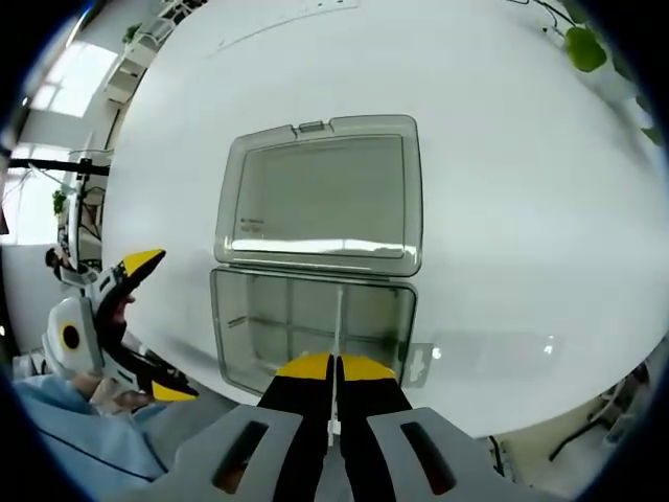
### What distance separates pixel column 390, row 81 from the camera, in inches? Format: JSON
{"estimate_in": 6.4}

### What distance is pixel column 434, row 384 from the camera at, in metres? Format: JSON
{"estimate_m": 0.166}

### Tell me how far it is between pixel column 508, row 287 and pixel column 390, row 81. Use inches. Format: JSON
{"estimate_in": 8.6}

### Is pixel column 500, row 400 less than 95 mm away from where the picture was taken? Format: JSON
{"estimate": false}

